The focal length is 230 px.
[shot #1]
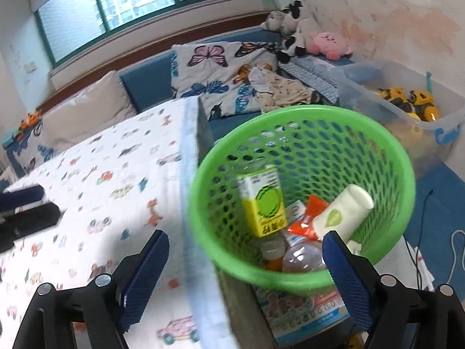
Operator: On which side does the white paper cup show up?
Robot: right
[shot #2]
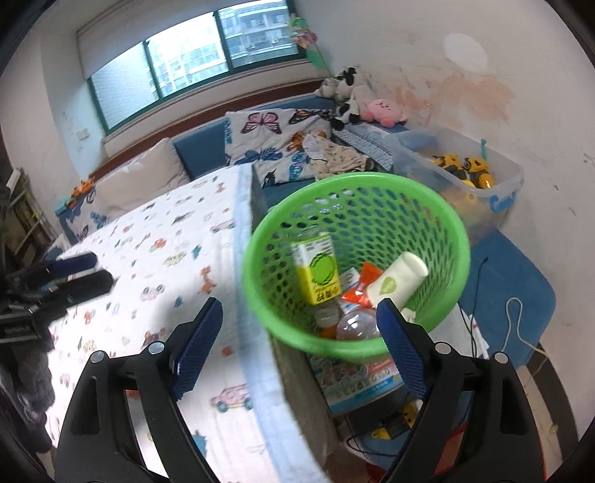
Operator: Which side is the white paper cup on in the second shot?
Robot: right
